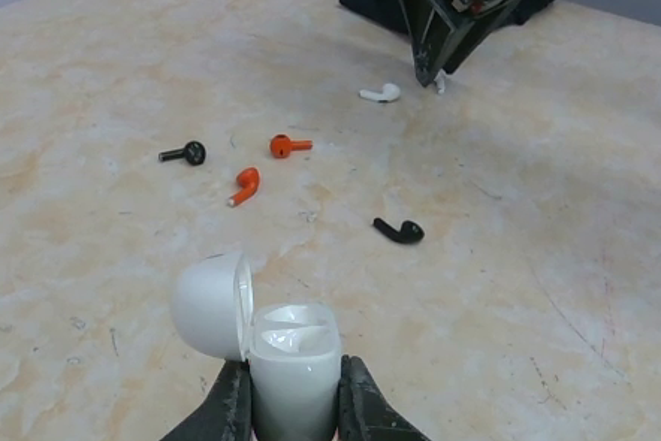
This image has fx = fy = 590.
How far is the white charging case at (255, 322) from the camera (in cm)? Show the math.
Actual size ≈ 4.7 cm
Edge pixels: (208, 258), (334, 429)
Size in the image = √((334 - 208)² + (429 - 258)²) = 212 px
Depth = focal length × actual size / size in the image = 590 × 4.7 / 212 = 13.1 cm
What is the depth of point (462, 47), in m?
0.454
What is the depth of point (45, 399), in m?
0.282
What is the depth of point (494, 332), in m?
0.313
